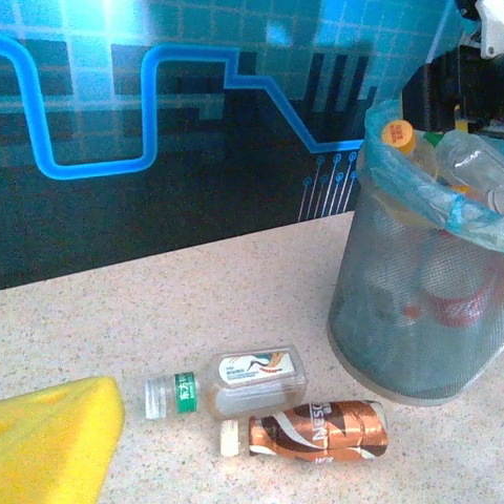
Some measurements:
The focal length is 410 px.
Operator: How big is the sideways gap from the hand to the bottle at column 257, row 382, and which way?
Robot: The side offset from the fingertips to the bottle at column 257, row 382 works out to 59 mm left.
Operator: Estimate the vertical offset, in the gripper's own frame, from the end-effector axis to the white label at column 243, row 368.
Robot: The up/down move of the end effector in its own frame that lines it up with the white label at column 243, row 368 is 225 mm down.
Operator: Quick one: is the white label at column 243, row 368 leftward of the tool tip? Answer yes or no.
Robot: yes
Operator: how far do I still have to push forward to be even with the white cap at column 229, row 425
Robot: Projected onto the approach axis, the distance from the fingertips to the white cap at column 229, row 425 comes to 209 mm.
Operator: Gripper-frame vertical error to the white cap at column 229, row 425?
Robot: The up/down move of the end effector in its own frame that lines it up with the white cap at column 229, row 425 is 261 mm down.
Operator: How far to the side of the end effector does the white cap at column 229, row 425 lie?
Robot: Centering the tool tip on the white cap at column 229, row 425 calls for a sideways translation of 84 mm left.
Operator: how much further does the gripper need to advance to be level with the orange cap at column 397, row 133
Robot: Moving straight along its axis, the tool tip reaches the level of the orange cap at column 397, row 133 after 321 mm.
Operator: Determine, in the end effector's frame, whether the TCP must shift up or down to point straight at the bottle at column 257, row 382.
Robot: In the gripper's frame, pointing straight at the bottle at column 257, row 382 requires the gripper to move down.
